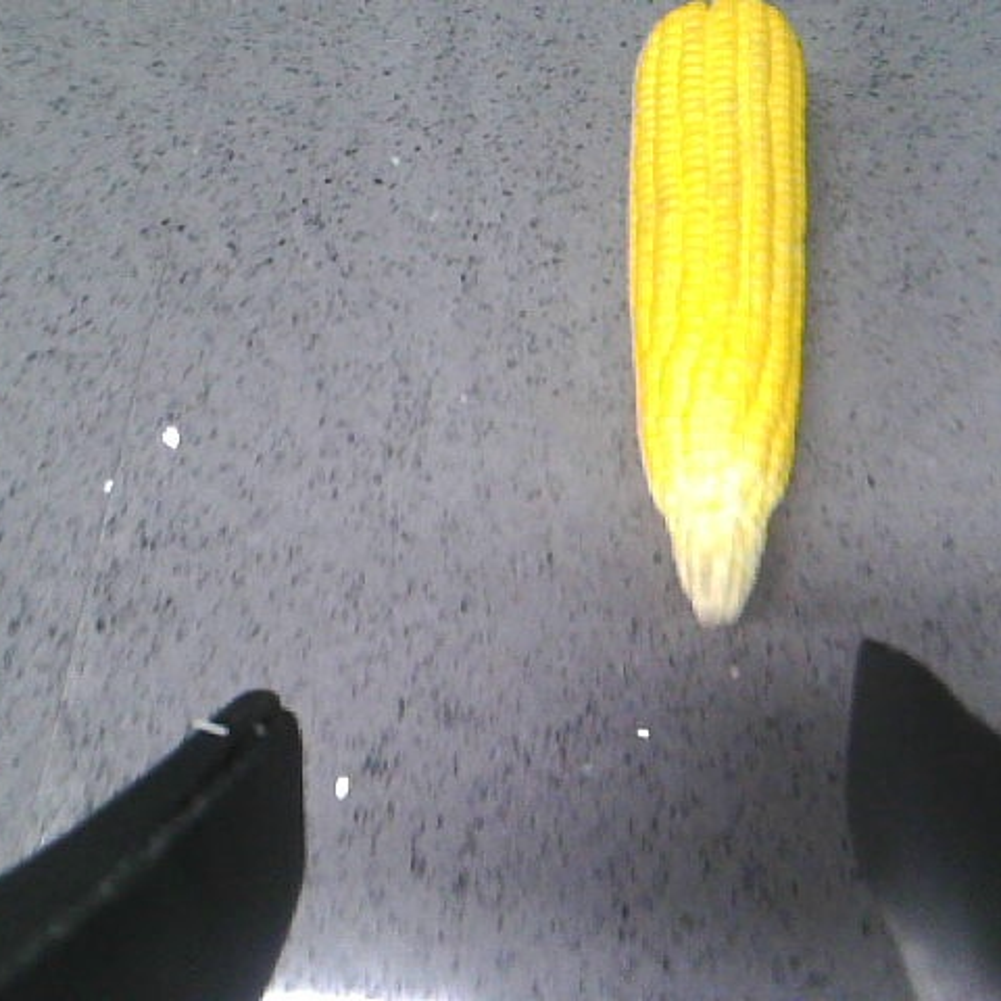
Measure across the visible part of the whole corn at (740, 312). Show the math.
True size ≈ 4.8 cm
Endpoints: (630, 312), (806, 312)
Size in pixels = 806 - 630 = 176 px
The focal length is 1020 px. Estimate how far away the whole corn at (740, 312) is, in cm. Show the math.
Depth = focal length * true size / size in pixels = 1020 * 4.8 / 176 = 27.8 cm
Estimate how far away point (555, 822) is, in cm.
26.5
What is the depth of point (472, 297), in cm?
31.6
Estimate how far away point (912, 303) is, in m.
0.322
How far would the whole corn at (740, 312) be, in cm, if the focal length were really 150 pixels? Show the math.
Depth = focal length * true size / size in pixels = 150 * 4.8 / 176 = 4.1 cm
